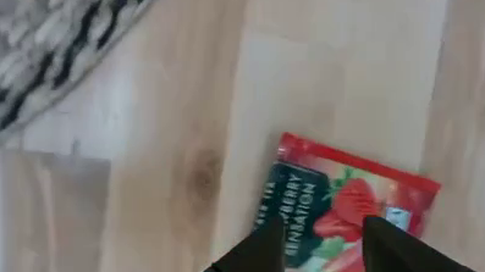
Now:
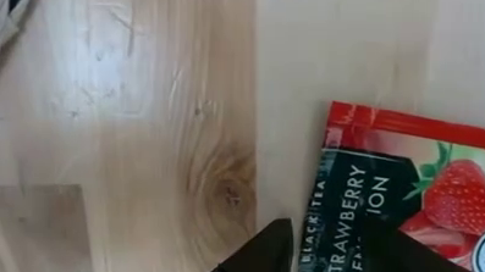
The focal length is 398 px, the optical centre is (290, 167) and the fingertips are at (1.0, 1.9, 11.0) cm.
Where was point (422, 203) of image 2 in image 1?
[332, 203]
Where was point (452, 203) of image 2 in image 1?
[351, 205]
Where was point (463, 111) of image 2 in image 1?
[358, 148]
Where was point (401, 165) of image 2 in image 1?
[321, 177]
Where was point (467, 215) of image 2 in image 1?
[359, 213]
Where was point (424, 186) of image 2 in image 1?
[334, 192]
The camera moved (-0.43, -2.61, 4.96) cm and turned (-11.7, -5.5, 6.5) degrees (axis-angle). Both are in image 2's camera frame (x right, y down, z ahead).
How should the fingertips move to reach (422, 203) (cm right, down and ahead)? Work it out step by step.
In image 1: (332, 203)
Lens distortion: small
With the camera's turn undone = (332, 203) rotated by (11.7, 5.5, -6.5) degrees = (371, 114)
Shift in y = 114 − 203 = -89 px
Pixels from centre = 114 − 167 = -53 px
Depth = (focal length × move down − pixels from centre × move ahead) ÷ shift = (398 × (-2.61) − (-53) × 4.96) ÷ (-89) = (-1038.78 − (-262.88)) ÷ (-89) = -775.9 ÷ (-89) = 8.7 cm
Right of the camera = (x − centre x) × depth ÷ focal length = (422 − 290) × 8.7 ÷ 398 = 2.9 cm
Down from the camera = (y − centre y) × depth ÷ focal length = (203 − 167) × 8.7 ÷ 398 = 0.8 cm
From the fingertips = (right, down, depth) − fingertips = (2.9, 0.8, 8.7) − (1.0, 1.9, 11.0) = (1.9, -1.1, -2.3) cm
Between the fingers? maybe
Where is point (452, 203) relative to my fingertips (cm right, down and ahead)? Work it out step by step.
In image 1: (351, 205)
Lens distortion: small
With the camera's turn undone = (351, 205) rotated by (11.7, 5.5, -6.5) degrees = (390, 114)
Shift in y = 114 − 203 = -89 px
Pixels from centre = 114 − 167 = -53 px
Depth = (focal length × move down − pixels from centre × move ahead) ÷ shift = (398 × (-2.61) − (-53) × 4.96) ÷ (-89) = (-1038.78 − (-262.88)) ÷ (-89) = -775.9 ÷ (-89) = 8.7 cm
Right of the camera = (x − centre x) × depth ÷ focal length = (452 − 290) × 8.7 ÷ 398 = 3.5 cm
Down from the camera = (y − centre y) × depth ÷ focal length = (203 − 167) × 8.7 ÷ 398 = 0.8 cm
From the fingertips = (right, down, depth) − fingertips = (3.5, 0.8, 8.7) − (1.0, 1.9, 11.0) = (2.5, -1.1, -2.3) cm
Between the fingers? maybe
